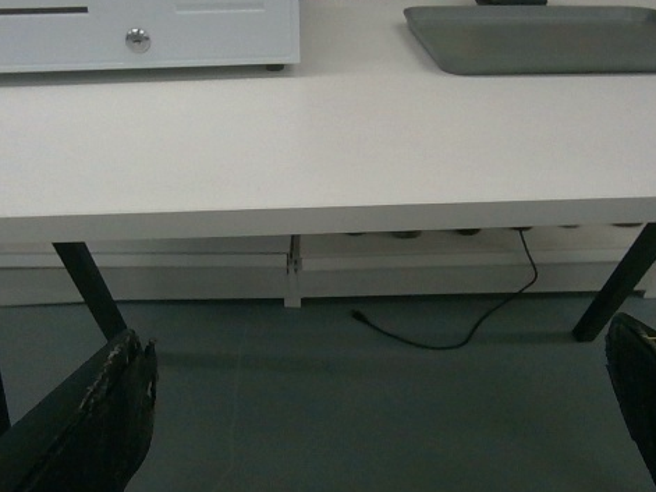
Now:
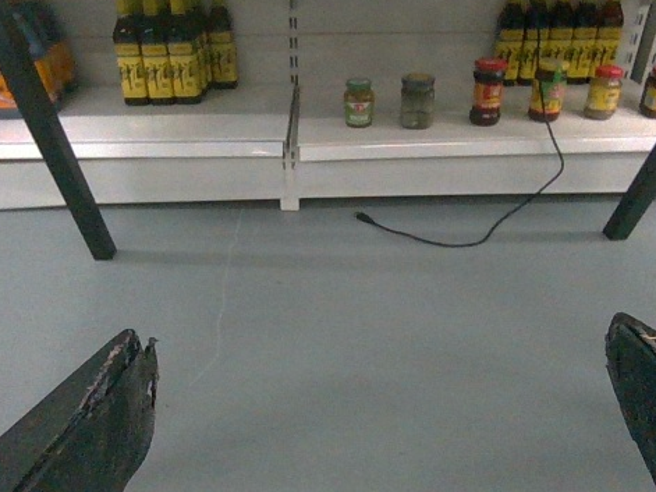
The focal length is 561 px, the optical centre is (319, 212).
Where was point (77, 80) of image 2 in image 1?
hidden
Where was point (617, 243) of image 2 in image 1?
[585, 344]
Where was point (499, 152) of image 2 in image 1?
[480, 261]
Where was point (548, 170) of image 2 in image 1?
[525, 276]
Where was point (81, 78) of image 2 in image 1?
hidden
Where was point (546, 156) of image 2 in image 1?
[521, 266]
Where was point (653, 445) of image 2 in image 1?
on the gripper
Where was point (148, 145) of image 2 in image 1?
[166, 254]
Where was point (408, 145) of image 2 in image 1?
[399, 256]
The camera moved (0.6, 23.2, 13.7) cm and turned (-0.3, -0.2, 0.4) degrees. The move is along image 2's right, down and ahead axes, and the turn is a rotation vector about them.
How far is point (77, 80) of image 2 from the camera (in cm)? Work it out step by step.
In image 1: hidden, so can't triangulate
Estimated depth ≈ 147.7 cm
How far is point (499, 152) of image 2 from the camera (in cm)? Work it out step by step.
In image 1: (480, 261)
Lens distortion: small
With the camera's turn undone = (480, 261) rotated by (0.3, 0.2, -0.4) degrees = (482, 257)
Disparity in y = 257 - 152 = 105 px
Pixels from centre = 257 - 212 = 45 px
Depth = (focal length × move down - pixels from centre × move ahead) / disparity = (561 × 23.2 - 45 × 13.7) / 105 = (13015.2 - 616.5) / 105 = 12398.7 / 105 = 118.1 cm
